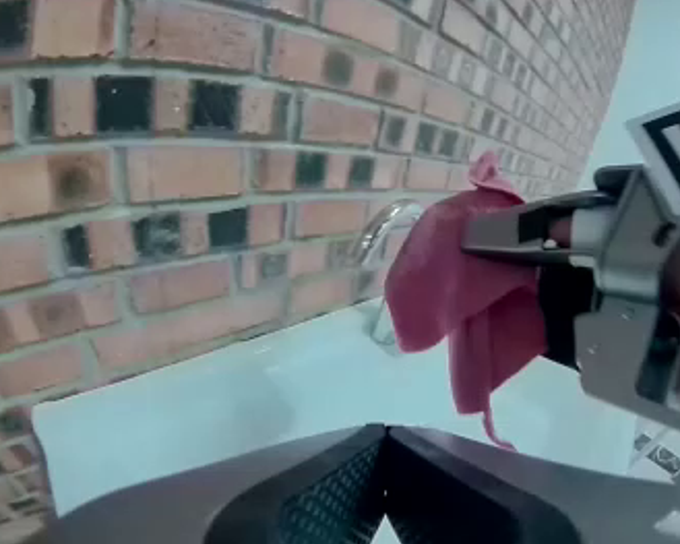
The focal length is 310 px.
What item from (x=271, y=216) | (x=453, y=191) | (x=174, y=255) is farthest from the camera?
(x=453, y=191)

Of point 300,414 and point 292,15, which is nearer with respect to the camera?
point 292,15

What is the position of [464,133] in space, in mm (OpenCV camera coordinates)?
(213, -248, 498)

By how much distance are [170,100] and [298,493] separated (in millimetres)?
293

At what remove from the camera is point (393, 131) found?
0.403m

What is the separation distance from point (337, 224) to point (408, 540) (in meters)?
0.376

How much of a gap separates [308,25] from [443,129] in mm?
277

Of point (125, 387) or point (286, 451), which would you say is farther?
point (125, 387)

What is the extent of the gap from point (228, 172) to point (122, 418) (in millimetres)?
288

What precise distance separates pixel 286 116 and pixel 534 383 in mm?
610

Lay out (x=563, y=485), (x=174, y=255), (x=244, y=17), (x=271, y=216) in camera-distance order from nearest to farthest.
(x=563, y=485), (x=244, y=17), (x=174, y=255), (x=271, y=216)

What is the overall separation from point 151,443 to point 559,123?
1.148m

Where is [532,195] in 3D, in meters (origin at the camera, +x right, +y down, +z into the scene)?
(0.592, -0.246, 0.849)

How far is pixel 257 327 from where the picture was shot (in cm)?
42.0

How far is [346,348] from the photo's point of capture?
0.477 metres

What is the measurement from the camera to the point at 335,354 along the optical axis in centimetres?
46.2

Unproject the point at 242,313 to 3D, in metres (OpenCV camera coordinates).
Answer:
(-0.124, 0.052, 0.393)

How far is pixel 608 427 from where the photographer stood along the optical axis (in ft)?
1.444

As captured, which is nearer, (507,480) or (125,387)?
(507,480)

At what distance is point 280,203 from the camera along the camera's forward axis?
355mm

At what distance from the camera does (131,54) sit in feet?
0.650

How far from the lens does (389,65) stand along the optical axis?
34.4 cm

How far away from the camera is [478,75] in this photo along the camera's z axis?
445 millimetres
